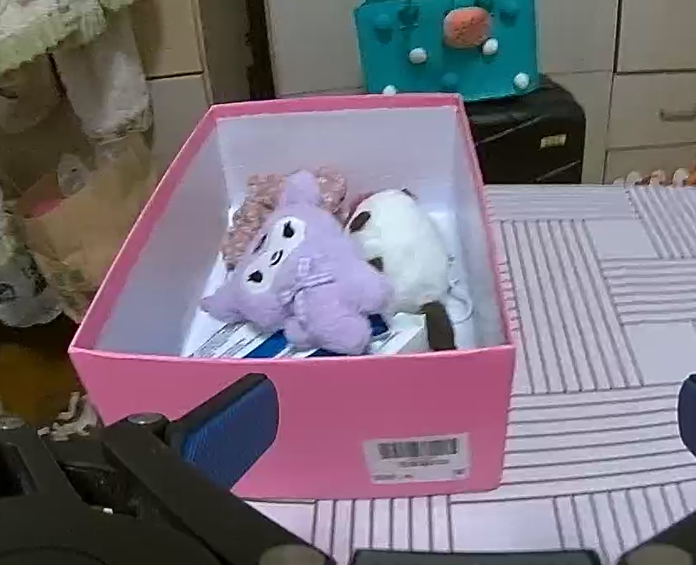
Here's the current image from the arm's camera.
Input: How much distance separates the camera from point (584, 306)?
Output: 42.3 centimeters
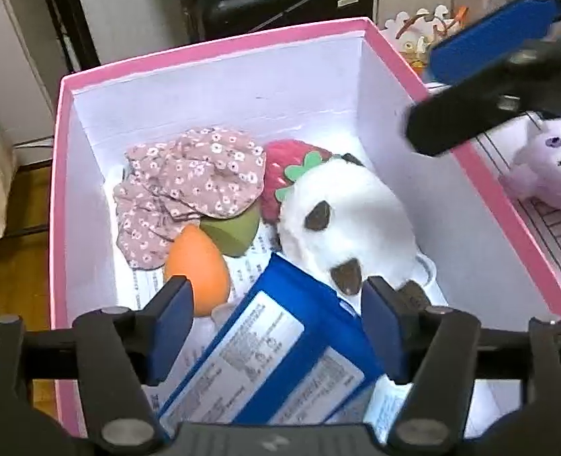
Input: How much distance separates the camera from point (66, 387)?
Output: 17.4 centimeters
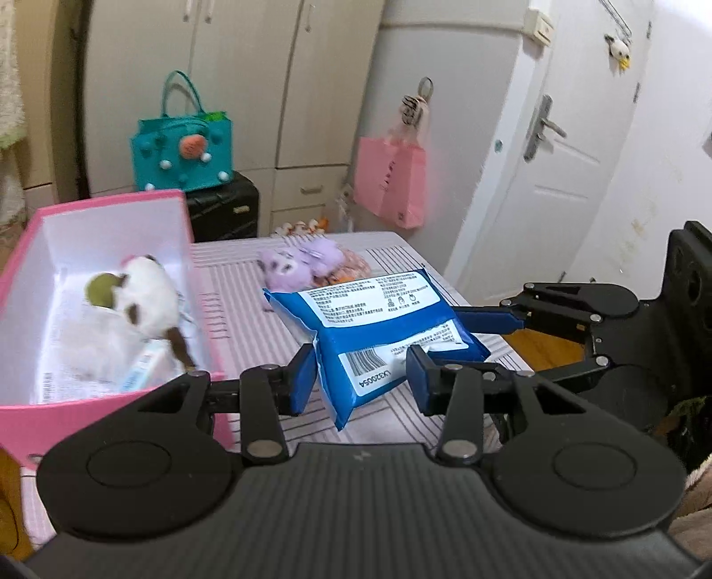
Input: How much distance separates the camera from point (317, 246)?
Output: 41.5 centimeters
